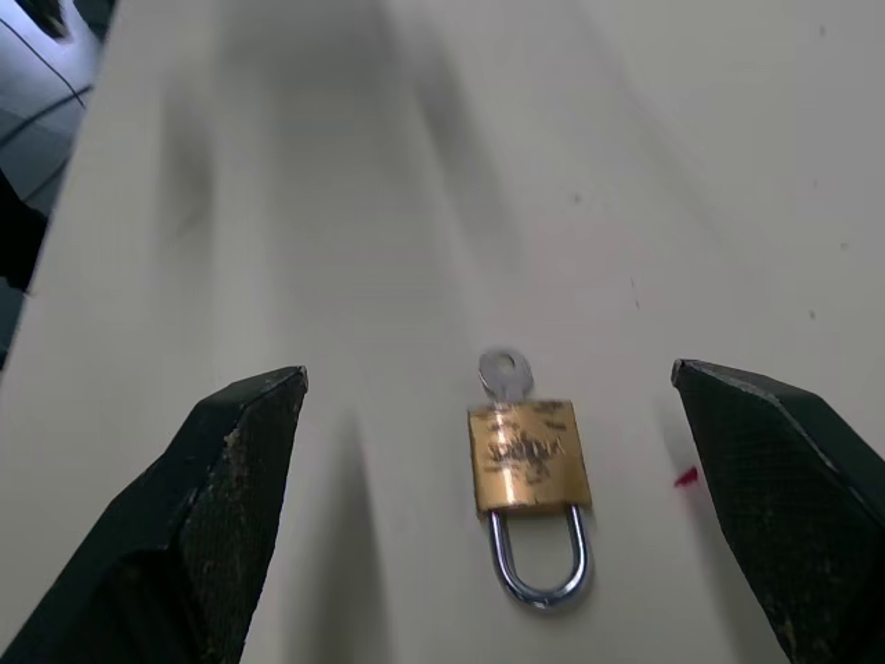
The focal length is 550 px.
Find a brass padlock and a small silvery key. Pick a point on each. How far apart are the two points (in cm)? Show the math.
Brass padlock: pixel (527, 455), depth ≈ 12.0 cm
Small silvery key: pixel (505, 374), depth ≈ 13.9 cm
Gap in the image plane ≈ 1.7 cm
Depth gap = 13.9 - 12.0 = 1.9 cm
Total distance = √(gap in the image plane² + depth gap²) = √(1.7² + 1.9²) = 2.5 cm
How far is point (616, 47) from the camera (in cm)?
20.8
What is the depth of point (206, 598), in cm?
6.2
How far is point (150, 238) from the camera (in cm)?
17.2
